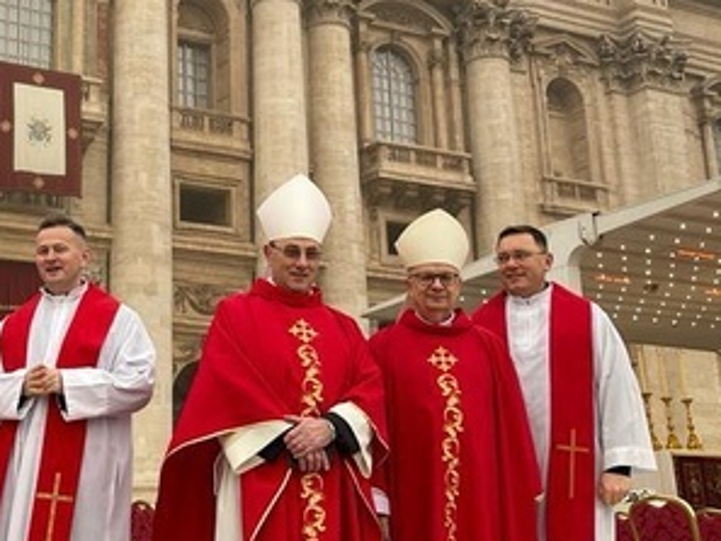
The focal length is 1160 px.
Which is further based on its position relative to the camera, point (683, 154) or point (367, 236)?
point (683, 154)

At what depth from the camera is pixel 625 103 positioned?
2806 cm

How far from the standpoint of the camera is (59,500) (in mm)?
4657

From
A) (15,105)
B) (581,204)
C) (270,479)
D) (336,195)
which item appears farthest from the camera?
(581,204)

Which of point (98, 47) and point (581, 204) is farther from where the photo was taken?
point (581, 204)

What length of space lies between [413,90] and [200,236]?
260 inches

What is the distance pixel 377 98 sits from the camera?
972 inches

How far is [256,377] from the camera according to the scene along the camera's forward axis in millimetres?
4496

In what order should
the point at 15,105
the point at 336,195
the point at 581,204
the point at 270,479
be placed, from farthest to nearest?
the point at 581,204
the point at 336,195
the point at 15,105
the point at 270,479

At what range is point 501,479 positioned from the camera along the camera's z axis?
4.90 meters

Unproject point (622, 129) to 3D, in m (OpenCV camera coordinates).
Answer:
(5.97, -3.29, 27.88)

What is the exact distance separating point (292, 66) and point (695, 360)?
458 inches

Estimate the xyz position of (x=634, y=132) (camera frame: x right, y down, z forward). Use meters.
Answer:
(6.24, -3.23, 27.91)

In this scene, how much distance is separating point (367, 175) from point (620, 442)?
18238mm

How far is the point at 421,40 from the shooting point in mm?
25227

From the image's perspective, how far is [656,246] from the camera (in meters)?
18.3

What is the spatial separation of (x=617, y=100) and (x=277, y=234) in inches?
953

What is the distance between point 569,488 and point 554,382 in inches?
18.6

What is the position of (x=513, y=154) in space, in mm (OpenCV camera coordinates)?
(3118, -2443, 24755)

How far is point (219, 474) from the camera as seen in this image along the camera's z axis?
459cm

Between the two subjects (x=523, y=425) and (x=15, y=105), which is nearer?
(x=523, y=425)

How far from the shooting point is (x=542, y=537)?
5287 mm

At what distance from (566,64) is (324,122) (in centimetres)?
747
